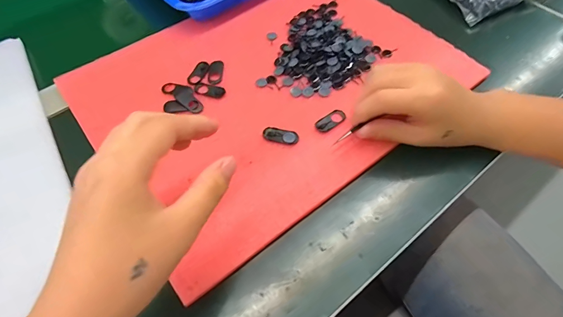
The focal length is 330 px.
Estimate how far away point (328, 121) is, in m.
0.294
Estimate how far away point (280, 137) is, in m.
0.286
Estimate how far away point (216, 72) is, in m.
0.330
